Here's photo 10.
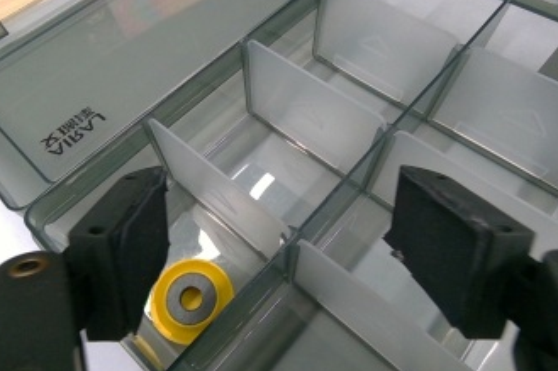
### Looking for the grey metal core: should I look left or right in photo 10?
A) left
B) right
A

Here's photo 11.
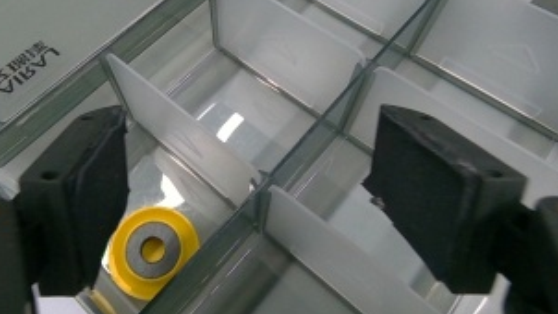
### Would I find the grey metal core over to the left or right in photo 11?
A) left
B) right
A

